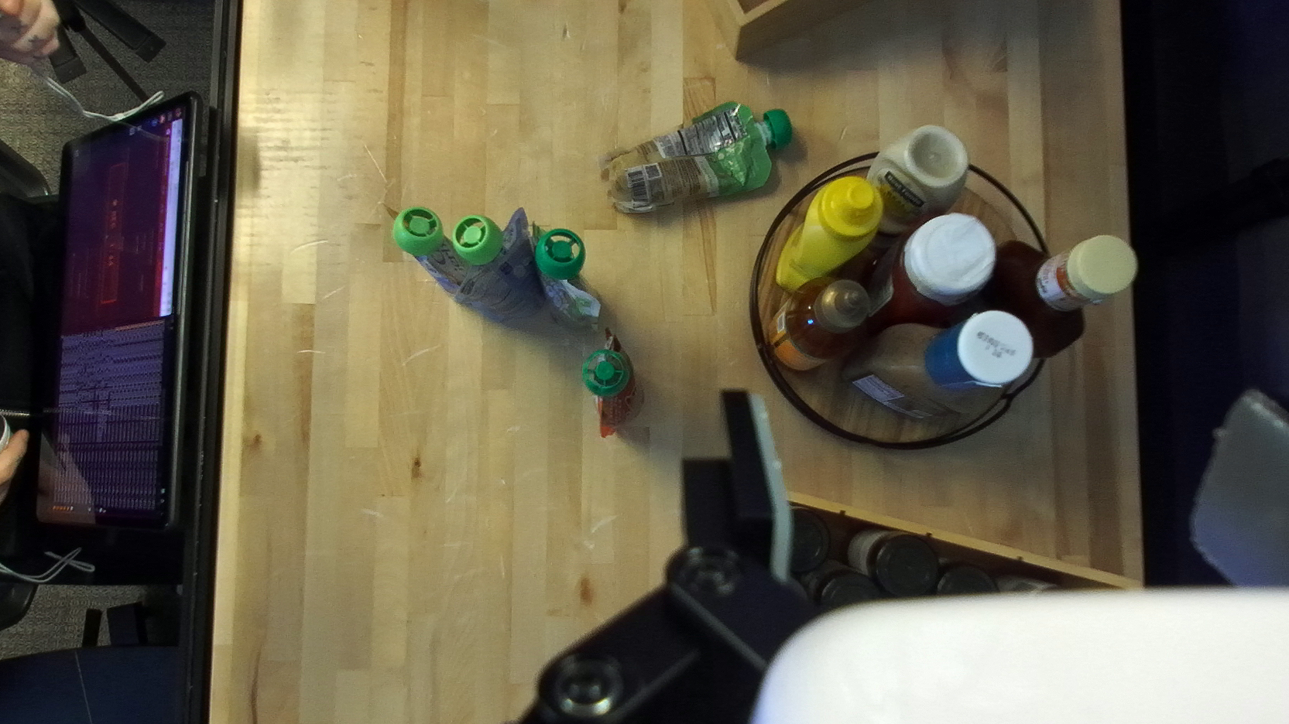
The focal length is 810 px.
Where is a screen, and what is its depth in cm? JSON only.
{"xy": [117, 310], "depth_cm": 71.1}
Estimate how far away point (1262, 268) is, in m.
0.765
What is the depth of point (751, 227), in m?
0.694
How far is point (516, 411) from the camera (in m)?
0.680
